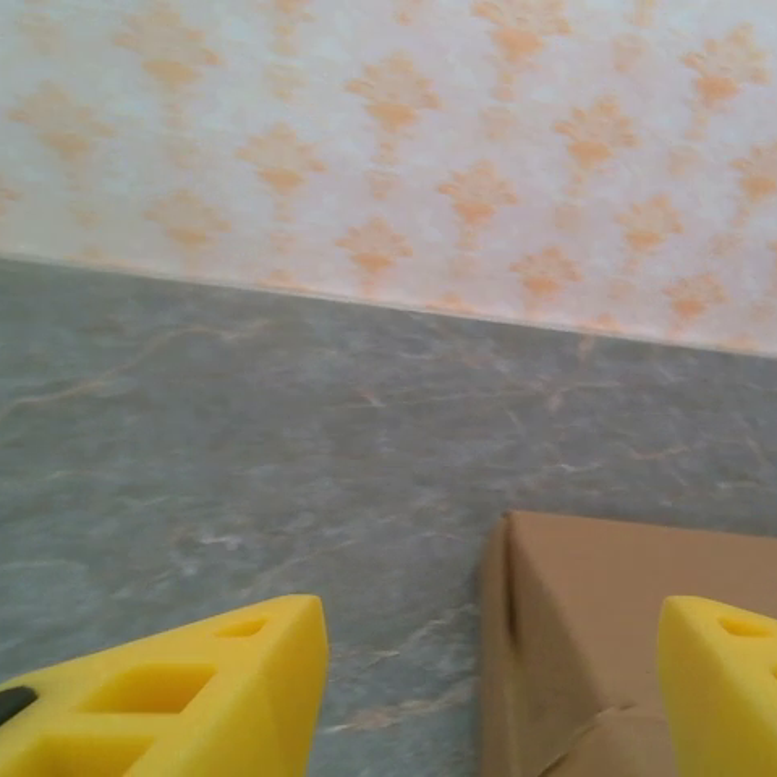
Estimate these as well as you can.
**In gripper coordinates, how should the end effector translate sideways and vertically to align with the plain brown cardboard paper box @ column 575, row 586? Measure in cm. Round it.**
Move 4 cm to the right and 13 cm down.

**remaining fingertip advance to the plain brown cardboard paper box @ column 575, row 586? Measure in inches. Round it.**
6 in.

